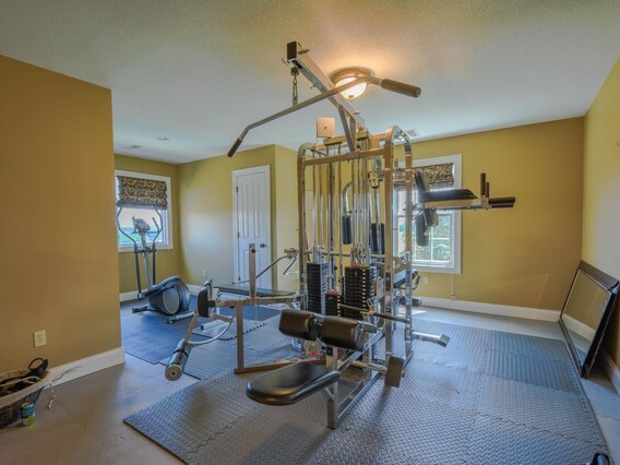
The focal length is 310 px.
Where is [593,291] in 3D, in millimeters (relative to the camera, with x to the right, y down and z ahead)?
(2672, 563, 2954)

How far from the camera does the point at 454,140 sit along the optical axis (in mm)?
4481

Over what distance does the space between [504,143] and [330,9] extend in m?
3.40

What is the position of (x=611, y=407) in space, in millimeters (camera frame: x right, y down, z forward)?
(2047, 1190, 2125)

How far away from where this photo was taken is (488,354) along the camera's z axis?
9.85ft

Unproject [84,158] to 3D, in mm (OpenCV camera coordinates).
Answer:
(-1972, -643, 2685)

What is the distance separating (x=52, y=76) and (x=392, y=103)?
305cm

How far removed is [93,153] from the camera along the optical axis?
274 cm

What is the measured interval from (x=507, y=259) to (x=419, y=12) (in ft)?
11.4

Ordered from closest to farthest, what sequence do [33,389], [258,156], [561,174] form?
[33,389]
[561,174]
[258,156]

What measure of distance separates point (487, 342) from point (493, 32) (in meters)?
2.85

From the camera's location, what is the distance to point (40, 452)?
1752 mm

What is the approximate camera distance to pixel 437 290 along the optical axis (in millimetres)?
4694

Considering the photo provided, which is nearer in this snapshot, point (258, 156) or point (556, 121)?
point (556, 121)

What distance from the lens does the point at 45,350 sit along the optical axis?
8.04ft

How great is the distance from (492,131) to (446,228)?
1.44 m

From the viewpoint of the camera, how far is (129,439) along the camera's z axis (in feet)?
6.05

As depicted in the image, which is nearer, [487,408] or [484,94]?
[487,408]

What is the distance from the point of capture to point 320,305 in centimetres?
264

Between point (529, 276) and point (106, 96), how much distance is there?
204 inches

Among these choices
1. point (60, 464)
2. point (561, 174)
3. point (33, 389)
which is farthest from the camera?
point (561, 174)

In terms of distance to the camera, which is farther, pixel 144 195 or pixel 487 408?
pixel 144 195

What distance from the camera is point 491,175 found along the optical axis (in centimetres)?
423
